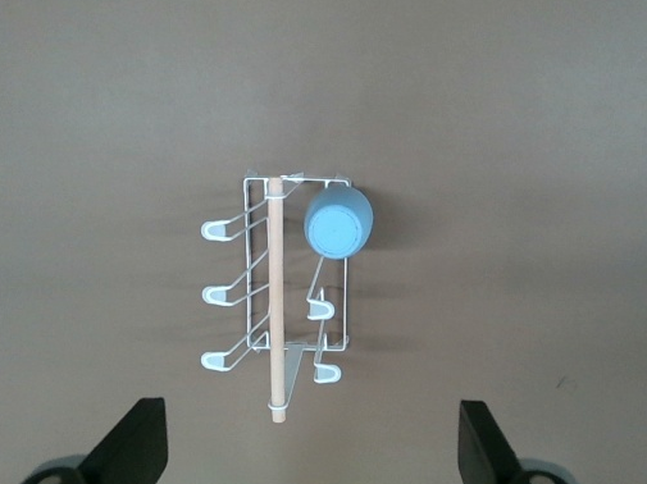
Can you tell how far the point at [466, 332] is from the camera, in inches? The point at [466, 332] sits about 26.0 in away.
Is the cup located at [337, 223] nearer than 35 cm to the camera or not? no
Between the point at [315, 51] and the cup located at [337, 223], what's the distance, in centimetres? It's about 24.8 cm.
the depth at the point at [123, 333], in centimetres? About 69.7 cm from the camera.
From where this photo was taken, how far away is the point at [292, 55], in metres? Maybe 0.607 m.
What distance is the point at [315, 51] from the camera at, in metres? That's 0.604 m.
